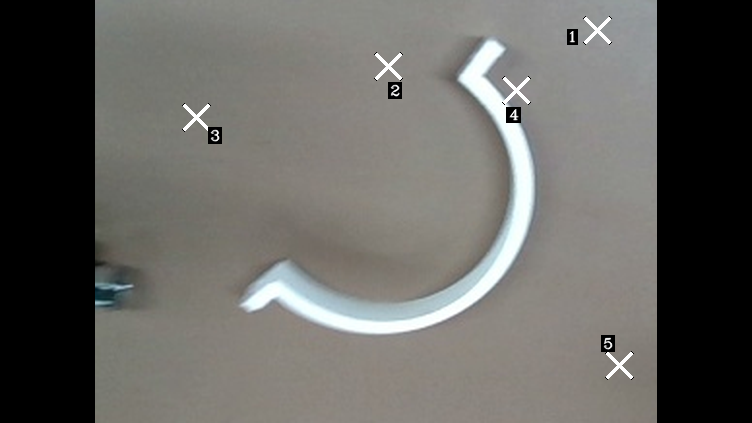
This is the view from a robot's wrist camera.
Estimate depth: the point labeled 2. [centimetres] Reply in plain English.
The point labeled 2 is at a depth of 39.9 cm.
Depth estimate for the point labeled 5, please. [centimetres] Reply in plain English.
The camera is separated from the point labeled 5 by 44.0 cm.
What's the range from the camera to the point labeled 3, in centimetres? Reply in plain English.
The range from the camera to the point labeled 3 is 41.2 cm.
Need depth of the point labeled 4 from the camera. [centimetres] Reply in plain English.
From the lens, the point labeled 4 is about 39.9 cm away.
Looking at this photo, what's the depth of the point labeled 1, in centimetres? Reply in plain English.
In this image, the depth of the point labeled 1 is roughly 38.8 cm.
